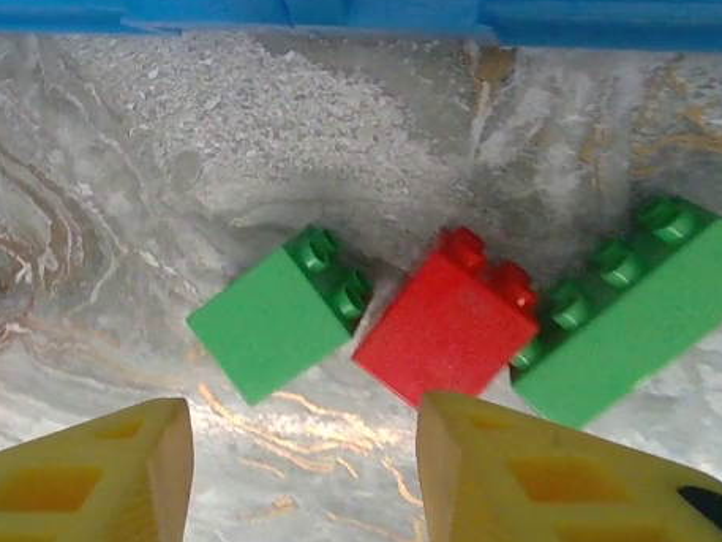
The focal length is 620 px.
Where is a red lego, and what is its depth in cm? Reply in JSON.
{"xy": [460, 318], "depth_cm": 15.6}
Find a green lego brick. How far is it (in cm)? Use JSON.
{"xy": [661, 286], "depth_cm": 14.2}
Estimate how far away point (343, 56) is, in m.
0.186
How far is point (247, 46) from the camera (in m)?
0.193
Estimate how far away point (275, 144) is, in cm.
19.6
